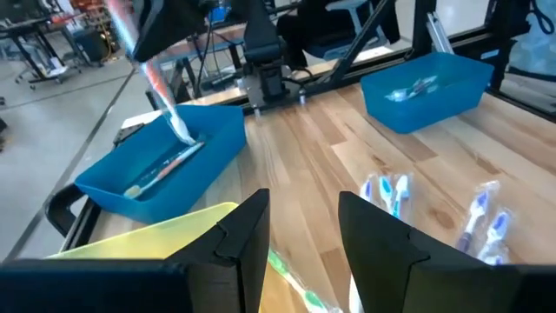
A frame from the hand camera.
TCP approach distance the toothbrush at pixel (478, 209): 19 cm.
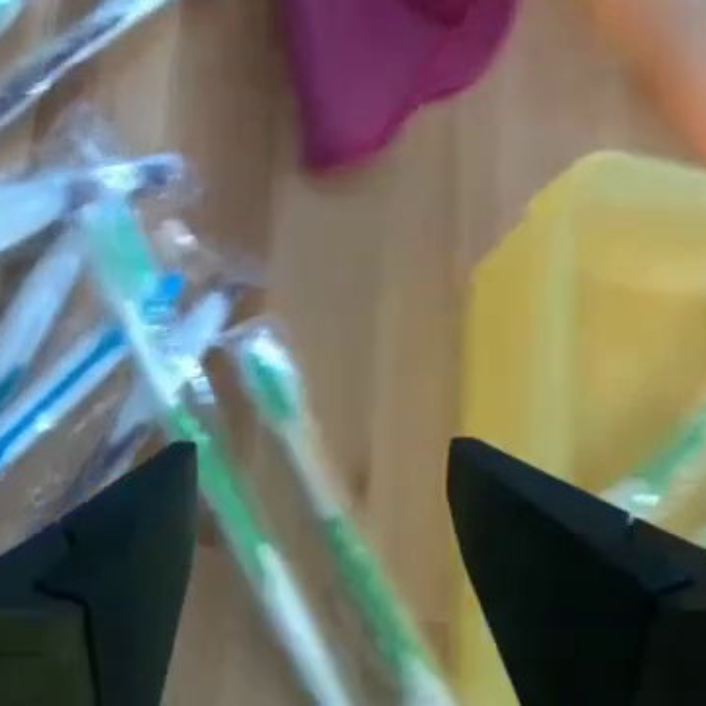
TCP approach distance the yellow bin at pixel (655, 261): 14 cm.
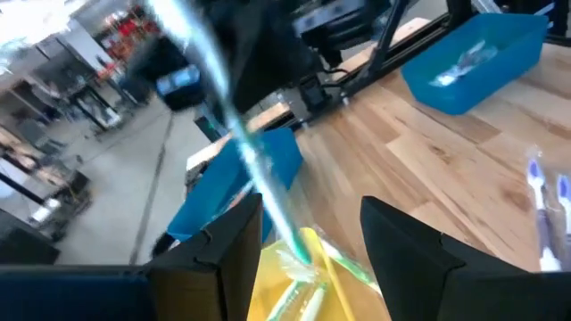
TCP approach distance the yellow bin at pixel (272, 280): 23 cm.
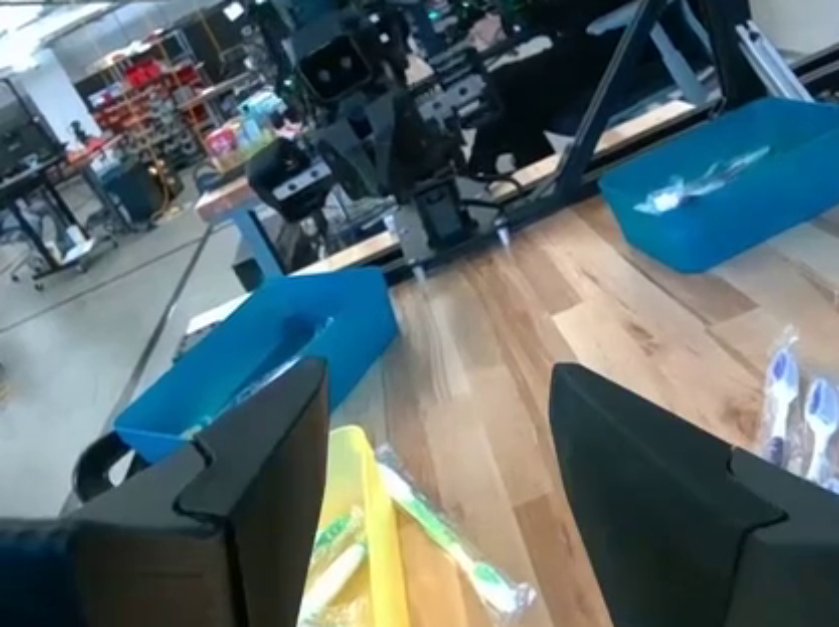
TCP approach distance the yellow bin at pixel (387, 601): 17 cm.
